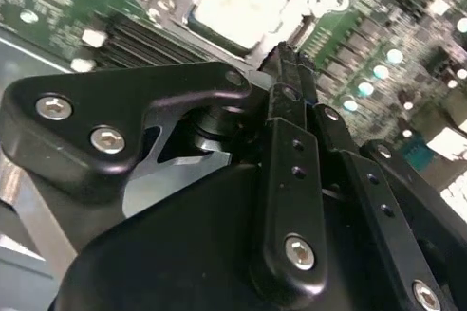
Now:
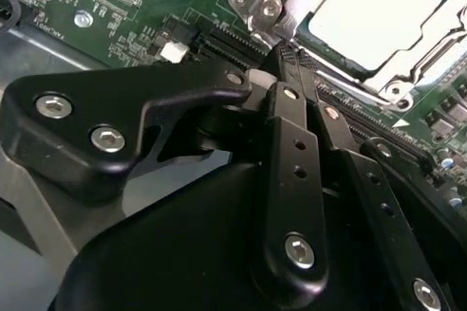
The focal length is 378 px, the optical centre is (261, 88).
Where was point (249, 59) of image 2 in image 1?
[156, 43]
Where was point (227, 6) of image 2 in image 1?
[135, 3]
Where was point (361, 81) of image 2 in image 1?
[242, 57]
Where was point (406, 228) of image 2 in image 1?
on the gripper
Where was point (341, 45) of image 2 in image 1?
[221, 29]
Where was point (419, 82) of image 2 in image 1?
hidden
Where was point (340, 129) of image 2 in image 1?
on the gripper
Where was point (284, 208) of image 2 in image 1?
on the gripper
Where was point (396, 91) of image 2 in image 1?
hidden
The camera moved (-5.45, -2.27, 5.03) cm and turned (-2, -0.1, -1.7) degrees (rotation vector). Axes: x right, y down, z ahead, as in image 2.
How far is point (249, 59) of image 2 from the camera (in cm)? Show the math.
Match in image 1: (156, 43)
Lens distortion: small
Without the rotation = (156, 43) rotated by (2, 0.1, 1.7) degrees = (158, 26)
Disparity in x = 158 - 249 = -91 px
Pixels from centre = 158 - 261 = -103 px
Depth = (focal length * move right - pixels from centre * move ahead) / disparity = (378 * (-5.45) - (-103) * 5.03) / (-91) = (-2060.1 - (-518.09)) / (-91) = -1542.01 / (-91) = 16.9 cm
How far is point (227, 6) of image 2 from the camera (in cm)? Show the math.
Match in image 1: (135, 3)
Lens distortion: small
Without the rotation = (135, 3) rotated by (2, 0.1, 1.7) degrees = (137, -15)
Disparity in x = 137 - 227 = -90 px
Pixels from centre = 137 - 261 = -124 px
Depth = (focal length * move right - pixels from centre * move ahead) / disparity = (378 * (-5.45) - (-124) * 5.03) / (-90) = (-2060.1 - (-623.72)) / (-90) = -1436.38 / (-90) = 16.0 cm
